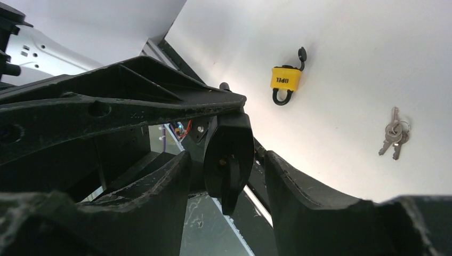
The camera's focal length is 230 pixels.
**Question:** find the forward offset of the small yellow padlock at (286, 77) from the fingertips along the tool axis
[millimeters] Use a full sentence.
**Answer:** The axial distance from the jaws to the small yellow padlock at (286, 77) is 229mm.

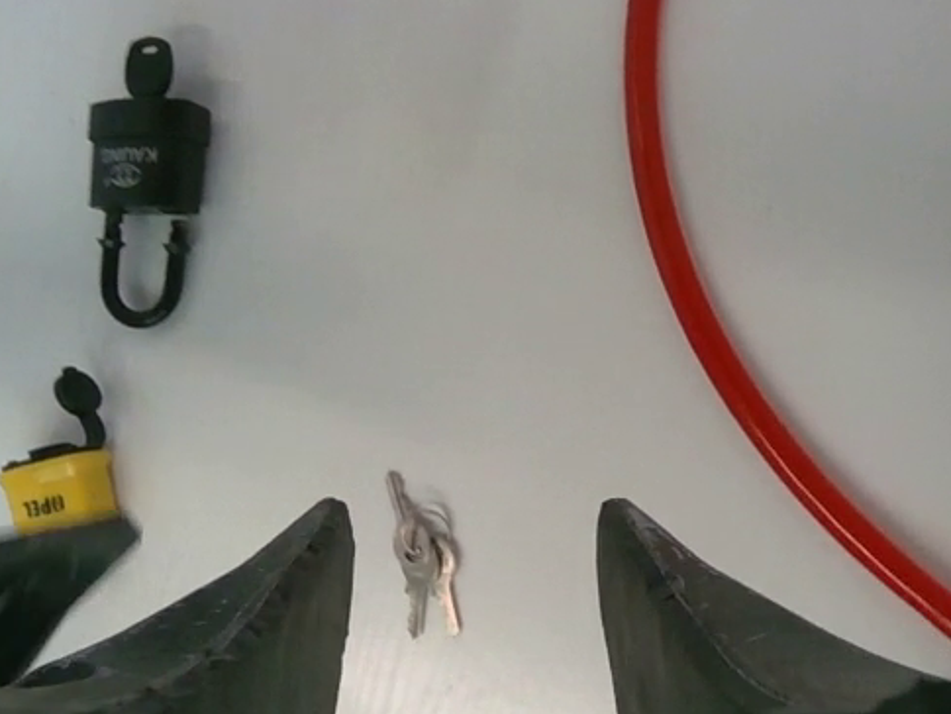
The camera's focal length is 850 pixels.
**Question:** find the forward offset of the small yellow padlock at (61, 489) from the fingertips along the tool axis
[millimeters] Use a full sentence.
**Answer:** The axial distance from the jaws to the small yellow padlock at (61, 489) is 135mm.

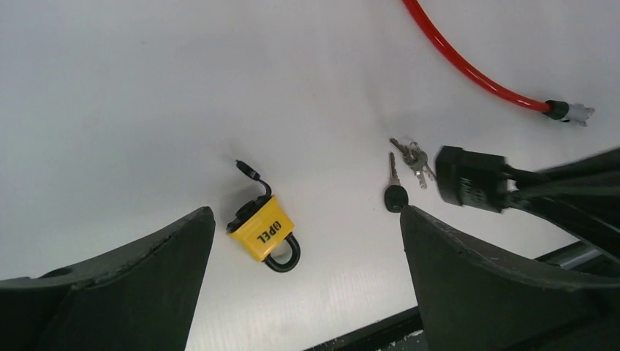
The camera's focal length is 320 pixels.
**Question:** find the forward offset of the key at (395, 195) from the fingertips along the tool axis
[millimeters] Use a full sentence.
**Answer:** The axial distance from the jaws to the key at (395, 195) is 109mm.

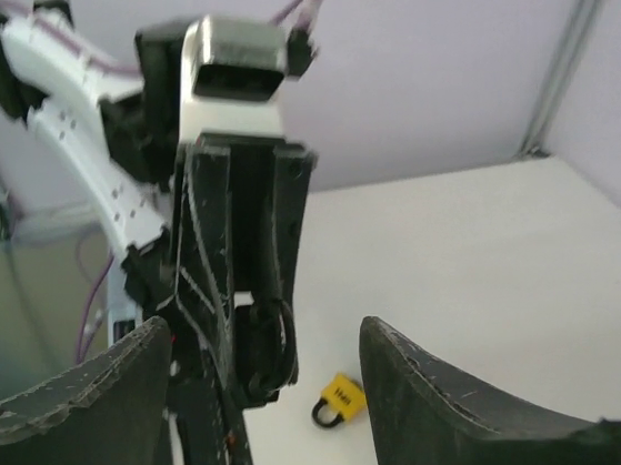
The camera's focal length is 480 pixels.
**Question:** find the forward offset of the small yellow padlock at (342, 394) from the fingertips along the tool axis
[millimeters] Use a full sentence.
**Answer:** The axial distance from the jaws to the small yellow padlock at (342, 394) is 153mm.

